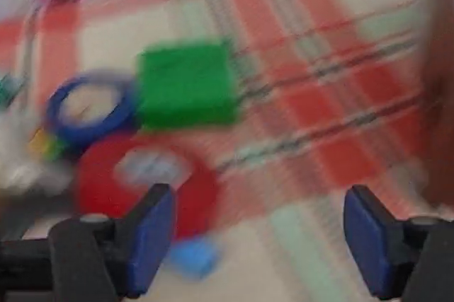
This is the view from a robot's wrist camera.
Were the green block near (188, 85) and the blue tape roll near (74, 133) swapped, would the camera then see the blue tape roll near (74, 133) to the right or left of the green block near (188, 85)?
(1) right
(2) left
1
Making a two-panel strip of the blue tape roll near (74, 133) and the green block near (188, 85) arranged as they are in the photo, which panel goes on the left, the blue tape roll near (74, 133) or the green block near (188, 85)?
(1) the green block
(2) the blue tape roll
2
